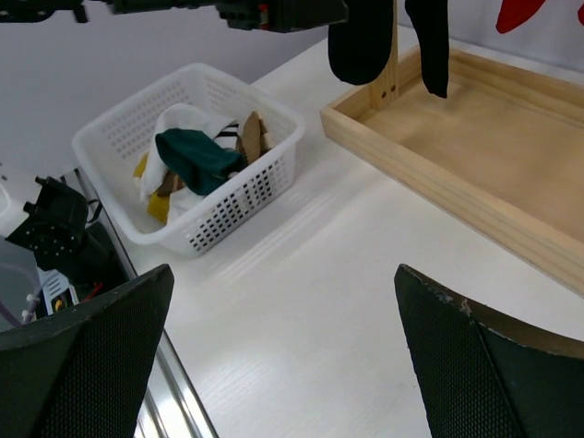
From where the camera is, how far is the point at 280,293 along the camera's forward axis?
43.5 cm

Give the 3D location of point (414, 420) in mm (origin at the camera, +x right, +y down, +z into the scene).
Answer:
(110, 181, 320)

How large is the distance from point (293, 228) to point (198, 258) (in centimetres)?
13.9

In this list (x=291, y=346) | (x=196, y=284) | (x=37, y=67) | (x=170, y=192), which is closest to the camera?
(x=291, y=346)

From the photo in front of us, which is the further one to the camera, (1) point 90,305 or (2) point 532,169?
(2) point 532,169

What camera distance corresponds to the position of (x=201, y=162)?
1.603ft

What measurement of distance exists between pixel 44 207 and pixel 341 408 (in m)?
0.391

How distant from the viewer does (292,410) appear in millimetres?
350

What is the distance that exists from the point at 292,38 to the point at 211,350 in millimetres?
732

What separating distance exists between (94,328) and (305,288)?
354mm

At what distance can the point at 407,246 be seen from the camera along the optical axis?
17.06 inches

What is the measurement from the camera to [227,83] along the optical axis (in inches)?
23.11

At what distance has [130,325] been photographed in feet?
0.356

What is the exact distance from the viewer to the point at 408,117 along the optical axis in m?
0.574

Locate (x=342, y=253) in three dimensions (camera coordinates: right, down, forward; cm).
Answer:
(6.3, 4.2, 45.0)

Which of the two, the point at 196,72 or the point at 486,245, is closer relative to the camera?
the point at 486,245

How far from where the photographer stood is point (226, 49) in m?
0.776

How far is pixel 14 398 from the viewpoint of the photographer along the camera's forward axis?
0.205 feet

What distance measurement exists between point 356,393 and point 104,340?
30.8 centimetres

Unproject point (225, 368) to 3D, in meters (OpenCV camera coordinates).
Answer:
(-0.073, 0.164, 0.393)

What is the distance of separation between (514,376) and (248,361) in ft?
1.165

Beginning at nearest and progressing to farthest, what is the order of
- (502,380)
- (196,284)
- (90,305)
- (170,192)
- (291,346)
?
(502,380), (90,305), (291,346), (196,284), (170,192)

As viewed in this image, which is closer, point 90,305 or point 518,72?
point 90,305
